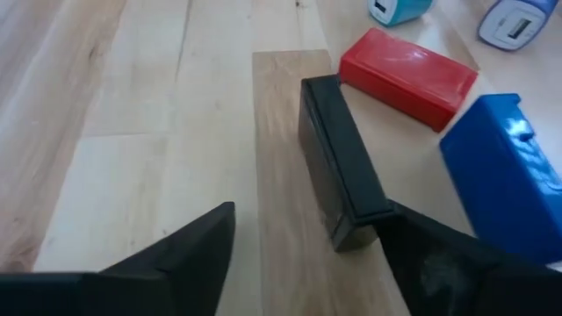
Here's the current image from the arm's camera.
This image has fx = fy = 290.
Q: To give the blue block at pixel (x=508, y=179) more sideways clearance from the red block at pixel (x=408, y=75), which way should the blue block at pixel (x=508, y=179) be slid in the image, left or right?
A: Right
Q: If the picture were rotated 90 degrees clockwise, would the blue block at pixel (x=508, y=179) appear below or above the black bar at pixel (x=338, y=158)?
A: Below
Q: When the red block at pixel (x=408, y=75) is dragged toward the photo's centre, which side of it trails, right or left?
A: Right
